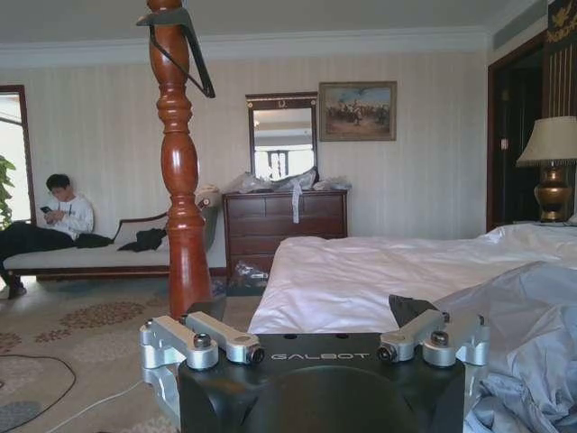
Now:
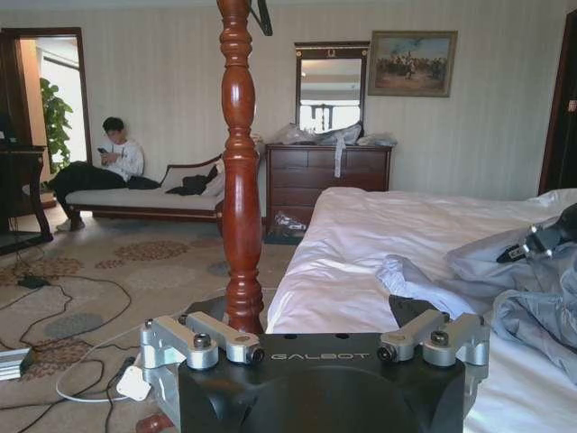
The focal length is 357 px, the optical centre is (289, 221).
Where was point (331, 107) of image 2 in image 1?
[286, 152]
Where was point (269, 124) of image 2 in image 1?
[224, 173]
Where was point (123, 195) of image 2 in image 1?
[70, 255]
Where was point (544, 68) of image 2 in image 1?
[476, 112]
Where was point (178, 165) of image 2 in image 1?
[132, 219]
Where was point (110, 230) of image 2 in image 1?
[56, 294]
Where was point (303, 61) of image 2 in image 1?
[255, 112]
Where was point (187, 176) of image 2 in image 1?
[142, 230]
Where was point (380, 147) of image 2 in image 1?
[336, 191]
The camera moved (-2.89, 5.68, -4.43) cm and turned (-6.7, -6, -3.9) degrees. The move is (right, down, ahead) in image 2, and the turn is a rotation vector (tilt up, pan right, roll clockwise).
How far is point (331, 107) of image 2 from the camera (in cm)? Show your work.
Same point in image 1: (286, 152)
Lens distortion: small
With the camera's turn undone = (286, 152) rotated by (6.7, 6, 3.9) degrees = (330, 108)
Parallax in x = 330 - 331 = -1 px, too small to triangulate
Depth ≈ 366.7 cm
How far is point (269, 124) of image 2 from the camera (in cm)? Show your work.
Same point in image 1: (224, 173)
Lens distortion: small
With the camera's turn undone = (224, 173) rotated by (6.7, 6, 3.9) degrees = (266, 127)
Parallax in x = 266 - 269 = -3 px, too small to triangulate
Depth ≈ 381.5 cm
